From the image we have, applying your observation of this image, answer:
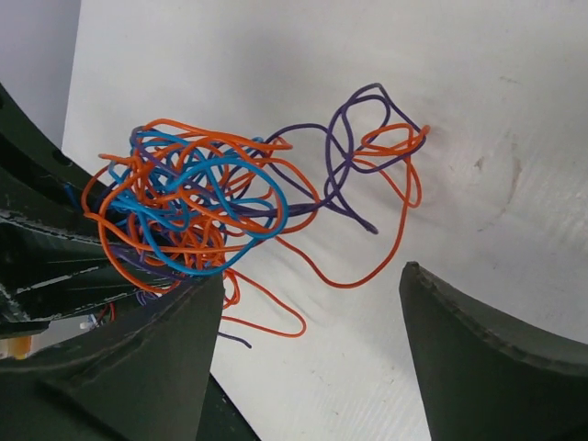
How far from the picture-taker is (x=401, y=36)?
201 mm

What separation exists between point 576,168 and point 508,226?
34 mm

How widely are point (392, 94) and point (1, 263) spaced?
0.653 ft

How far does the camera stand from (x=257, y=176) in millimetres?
278

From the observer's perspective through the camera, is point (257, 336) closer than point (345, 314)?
No

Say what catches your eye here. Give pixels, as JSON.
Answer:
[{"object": "cables", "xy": [192, 211]}]

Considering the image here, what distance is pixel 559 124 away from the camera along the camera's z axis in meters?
0.152

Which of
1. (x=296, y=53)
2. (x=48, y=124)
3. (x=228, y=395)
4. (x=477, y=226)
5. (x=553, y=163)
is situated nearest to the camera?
(x=553, y=163)

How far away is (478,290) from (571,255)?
4.1 cm

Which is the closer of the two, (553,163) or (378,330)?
(553,163)

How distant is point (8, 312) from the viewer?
188mm

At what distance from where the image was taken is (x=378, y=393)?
0.214 meters

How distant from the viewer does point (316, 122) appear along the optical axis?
0.797ft

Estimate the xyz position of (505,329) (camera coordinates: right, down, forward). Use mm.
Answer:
(44, 23, 81)

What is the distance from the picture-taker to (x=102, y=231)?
0.177 meters

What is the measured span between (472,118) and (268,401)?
226mm

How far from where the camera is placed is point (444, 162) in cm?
18.6

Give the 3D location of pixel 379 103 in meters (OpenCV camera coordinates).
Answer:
(0.046, -0.063, 0.211)
